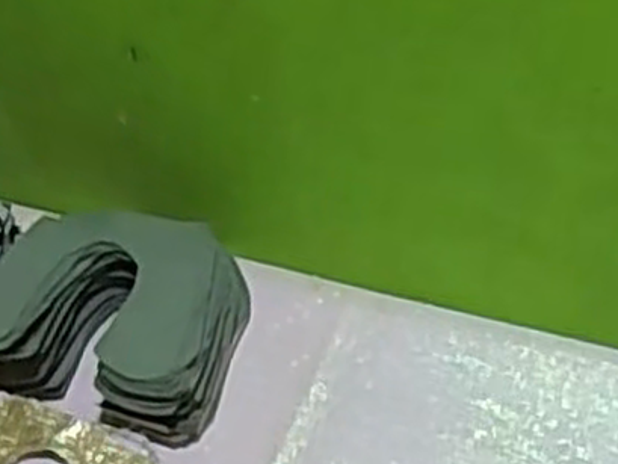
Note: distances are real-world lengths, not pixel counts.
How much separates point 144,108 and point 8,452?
247mm

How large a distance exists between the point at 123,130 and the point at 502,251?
0.919 feet

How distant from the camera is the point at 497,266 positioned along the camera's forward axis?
2.480 feet

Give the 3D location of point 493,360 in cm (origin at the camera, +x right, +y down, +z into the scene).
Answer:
(12.3, 8.6, 75.4)

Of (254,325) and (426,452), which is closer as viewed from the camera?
(426,452)

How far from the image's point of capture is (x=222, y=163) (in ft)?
2.56

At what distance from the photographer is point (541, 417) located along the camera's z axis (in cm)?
72.2

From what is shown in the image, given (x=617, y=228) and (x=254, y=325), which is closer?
(x=617, y=228)

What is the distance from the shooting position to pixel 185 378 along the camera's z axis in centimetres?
68.0

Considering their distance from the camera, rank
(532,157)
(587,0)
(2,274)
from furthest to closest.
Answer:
(2,274)
(532,157)
(587,0)

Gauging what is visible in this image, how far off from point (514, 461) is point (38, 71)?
42.5cm

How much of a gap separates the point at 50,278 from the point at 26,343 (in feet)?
0.17

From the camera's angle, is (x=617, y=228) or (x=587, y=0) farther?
(x=617, y=228)

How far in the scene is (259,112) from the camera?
0.74m

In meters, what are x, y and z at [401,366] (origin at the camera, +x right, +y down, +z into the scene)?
(0.062, 0.090, 0.757)

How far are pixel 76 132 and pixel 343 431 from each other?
0.30 m

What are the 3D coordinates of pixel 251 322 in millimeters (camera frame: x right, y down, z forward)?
(-41, 64, 788)

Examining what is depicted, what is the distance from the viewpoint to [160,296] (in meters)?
0.72

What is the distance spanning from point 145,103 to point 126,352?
0.583 feet

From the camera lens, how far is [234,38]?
27.89 inches

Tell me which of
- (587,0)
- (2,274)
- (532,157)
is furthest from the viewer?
(2,274)

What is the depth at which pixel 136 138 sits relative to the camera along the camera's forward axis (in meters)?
0.80

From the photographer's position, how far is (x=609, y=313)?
740 mm
